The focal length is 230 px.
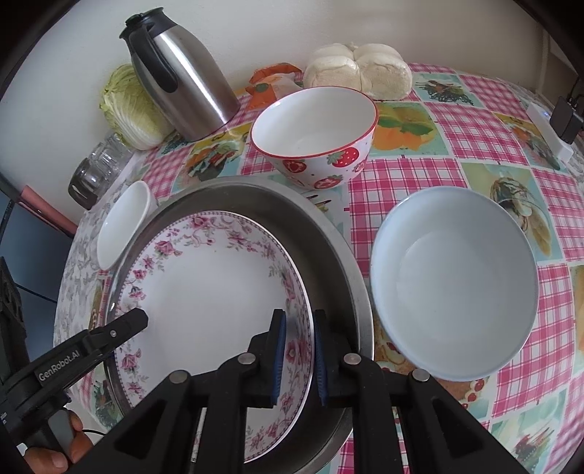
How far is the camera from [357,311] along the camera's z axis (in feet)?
0.322

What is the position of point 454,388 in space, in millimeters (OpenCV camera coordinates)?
(115, 95, 111)

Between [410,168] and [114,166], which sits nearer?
[410,168]

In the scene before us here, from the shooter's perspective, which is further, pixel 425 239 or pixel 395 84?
pixel 395 84

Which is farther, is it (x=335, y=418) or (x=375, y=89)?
(x=375, y=89)

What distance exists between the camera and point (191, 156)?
0.308 m

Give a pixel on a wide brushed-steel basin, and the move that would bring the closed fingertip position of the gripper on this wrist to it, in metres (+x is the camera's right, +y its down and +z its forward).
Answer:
(329, 252), offset (0.016, -0.039, -0.014)

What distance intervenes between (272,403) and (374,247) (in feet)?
0.295

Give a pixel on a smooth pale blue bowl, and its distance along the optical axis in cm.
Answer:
[453,281], 12.0 cm

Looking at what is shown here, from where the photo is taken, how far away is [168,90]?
0.655 ft

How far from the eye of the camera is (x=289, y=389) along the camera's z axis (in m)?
0.106

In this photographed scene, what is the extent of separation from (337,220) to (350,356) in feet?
0.433

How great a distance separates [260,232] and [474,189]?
20.4cm

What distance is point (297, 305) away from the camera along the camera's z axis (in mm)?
118

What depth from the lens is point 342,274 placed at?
0.354ft

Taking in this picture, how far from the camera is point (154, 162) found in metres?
0.359

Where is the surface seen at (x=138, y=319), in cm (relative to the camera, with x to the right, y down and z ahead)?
(-12.7, 5.1, 14.4)

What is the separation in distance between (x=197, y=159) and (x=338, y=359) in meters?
0.332

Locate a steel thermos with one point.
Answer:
(183,69)

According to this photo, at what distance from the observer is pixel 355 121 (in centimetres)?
17.8

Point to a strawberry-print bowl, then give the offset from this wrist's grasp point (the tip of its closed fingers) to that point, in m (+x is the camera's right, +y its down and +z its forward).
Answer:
(314, 135), offset (0.019, -0.169, 0.089)
